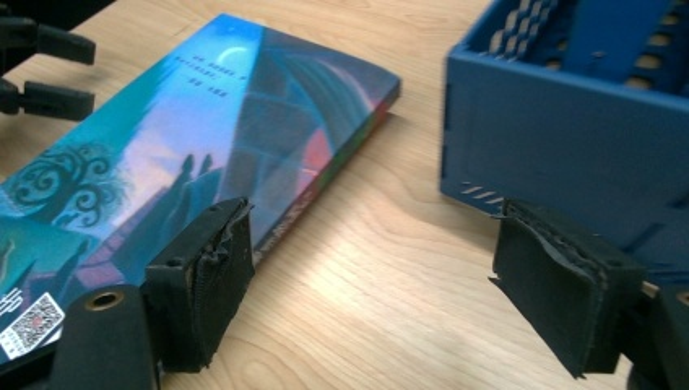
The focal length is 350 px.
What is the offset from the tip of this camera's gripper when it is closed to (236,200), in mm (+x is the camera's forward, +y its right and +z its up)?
(-19, -37, 5)

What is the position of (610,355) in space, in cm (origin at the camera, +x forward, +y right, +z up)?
(6.6, 5.0, -3.0)

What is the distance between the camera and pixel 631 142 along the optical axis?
107 millimetres

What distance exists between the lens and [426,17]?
29.1 cm

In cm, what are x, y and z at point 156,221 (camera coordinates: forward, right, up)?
(18.4, -9.8, -1.4)

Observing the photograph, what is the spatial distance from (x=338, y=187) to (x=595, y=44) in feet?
0.477

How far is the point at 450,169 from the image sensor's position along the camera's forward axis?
17.3cm

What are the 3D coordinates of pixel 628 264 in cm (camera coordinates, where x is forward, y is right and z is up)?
(6.2, 5.0, -1.2)

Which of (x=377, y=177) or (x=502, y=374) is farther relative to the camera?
(x=377, y=177)

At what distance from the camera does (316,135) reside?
19.7 centimetres

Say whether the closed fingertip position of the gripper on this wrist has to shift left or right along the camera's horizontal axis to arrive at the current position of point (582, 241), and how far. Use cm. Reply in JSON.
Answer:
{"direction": "right", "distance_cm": 3.9}

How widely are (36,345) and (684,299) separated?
0.231 m

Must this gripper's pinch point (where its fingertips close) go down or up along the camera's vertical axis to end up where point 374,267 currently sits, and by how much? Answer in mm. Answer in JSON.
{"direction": "down", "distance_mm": 31}

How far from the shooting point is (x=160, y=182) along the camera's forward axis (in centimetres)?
19.7

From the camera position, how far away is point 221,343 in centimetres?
17.7

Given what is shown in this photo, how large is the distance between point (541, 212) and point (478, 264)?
0.322ft

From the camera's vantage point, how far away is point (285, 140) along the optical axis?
198 millimetres

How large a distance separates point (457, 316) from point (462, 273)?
0.068ft

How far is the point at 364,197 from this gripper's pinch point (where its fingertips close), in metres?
0.095

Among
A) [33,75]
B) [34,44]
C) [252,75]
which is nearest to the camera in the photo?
[252,75]

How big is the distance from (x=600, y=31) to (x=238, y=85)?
19.7cm

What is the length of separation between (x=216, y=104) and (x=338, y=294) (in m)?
0.140

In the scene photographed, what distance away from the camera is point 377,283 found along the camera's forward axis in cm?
17.9

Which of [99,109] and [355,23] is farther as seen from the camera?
[355,23]

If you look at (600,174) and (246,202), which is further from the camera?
(600,174)

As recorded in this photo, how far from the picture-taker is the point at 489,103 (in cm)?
12.8

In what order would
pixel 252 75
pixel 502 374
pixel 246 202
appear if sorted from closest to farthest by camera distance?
pixel 246 202, pixel 502 374, pixel 252 75
